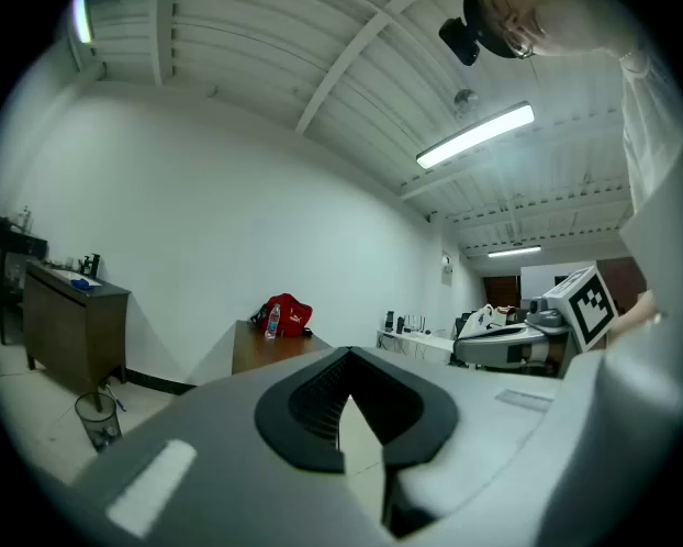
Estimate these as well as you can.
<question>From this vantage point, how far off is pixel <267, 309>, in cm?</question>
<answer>In camera coordinates, pixel <267, 309> has a depth of 112.9 cm.</answer>
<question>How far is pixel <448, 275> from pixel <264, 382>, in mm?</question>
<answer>Straight-line distance, pixel <448, 275> to pixel <264, 382>: 3262 mm.</answer>
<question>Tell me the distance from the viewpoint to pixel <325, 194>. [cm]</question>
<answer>The depth of pixel <325, 194> is 163.0 cm.</answer>
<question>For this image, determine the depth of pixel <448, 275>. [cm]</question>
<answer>Pixel <448, 275> sits 267.4 cm from the camera.</answer>
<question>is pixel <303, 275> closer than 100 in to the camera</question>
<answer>yep</answer>
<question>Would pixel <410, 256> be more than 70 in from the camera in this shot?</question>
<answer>yep</answer>
